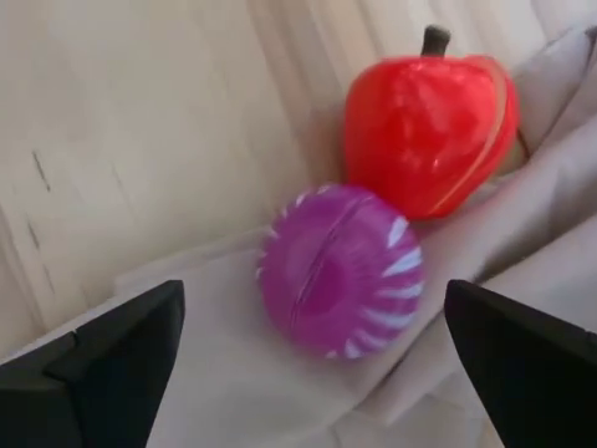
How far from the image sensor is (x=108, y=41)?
146 mm

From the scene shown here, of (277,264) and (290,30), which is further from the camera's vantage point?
(290,30)

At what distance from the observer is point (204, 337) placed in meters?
0.140

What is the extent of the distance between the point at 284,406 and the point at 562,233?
0.382ft

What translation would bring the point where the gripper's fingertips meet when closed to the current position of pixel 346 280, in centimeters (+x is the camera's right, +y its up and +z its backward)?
(0.7, 0.3, -0.9)

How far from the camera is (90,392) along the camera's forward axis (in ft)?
0.203

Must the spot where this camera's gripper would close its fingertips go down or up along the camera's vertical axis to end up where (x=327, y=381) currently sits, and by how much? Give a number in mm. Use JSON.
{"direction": "down", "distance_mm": 36}

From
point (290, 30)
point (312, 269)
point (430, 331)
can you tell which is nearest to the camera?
point (312, 269)

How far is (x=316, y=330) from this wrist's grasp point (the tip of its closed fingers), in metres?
0.020

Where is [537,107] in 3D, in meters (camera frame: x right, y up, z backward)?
(0.106, 0.052, -0.183)

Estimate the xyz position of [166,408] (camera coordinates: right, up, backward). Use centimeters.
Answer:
(-4.5, -6.3, -13.4)

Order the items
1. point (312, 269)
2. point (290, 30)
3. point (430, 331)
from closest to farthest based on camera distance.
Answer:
point (312, 269), point (430, 331), point (290, 30)

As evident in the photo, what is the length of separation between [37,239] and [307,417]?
0.370ft

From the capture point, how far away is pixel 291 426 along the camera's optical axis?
143mm

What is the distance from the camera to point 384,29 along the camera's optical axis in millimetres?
182

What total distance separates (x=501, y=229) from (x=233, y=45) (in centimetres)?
12.3

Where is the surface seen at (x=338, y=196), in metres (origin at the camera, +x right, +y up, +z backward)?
(0.013, 0.009, -0.129)

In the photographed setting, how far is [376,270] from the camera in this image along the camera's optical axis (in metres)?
0.120

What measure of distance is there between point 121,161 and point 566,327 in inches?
5.52

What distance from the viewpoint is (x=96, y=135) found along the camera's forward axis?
14.3cm

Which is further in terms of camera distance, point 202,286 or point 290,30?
point 290,30

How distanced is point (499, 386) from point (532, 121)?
14.0cm

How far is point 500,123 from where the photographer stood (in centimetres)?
13.4

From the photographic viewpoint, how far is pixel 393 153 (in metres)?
0.135

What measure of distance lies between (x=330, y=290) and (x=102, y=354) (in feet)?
0.225

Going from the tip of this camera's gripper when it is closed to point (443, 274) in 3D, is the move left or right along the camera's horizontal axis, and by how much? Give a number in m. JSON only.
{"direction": "right", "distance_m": 0.044}
